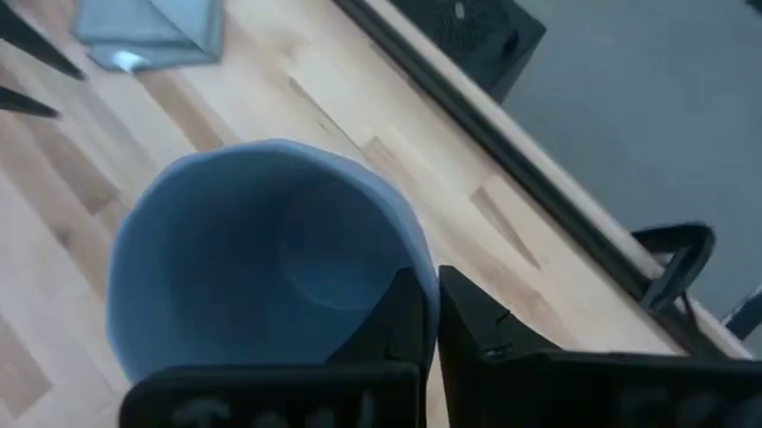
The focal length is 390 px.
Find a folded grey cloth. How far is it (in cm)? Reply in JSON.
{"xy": [151, 27], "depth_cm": 42.7}
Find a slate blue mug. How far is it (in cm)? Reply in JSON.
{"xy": [257, 257], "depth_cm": 15.4}
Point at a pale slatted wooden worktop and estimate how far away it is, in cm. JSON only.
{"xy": [356, 136], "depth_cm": 41.4}
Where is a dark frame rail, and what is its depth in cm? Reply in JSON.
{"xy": [500, 136], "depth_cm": 39.4}
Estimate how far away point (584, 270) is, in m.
0.38
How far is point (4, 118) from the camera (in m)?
0.43
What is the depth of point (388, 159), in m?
0.41
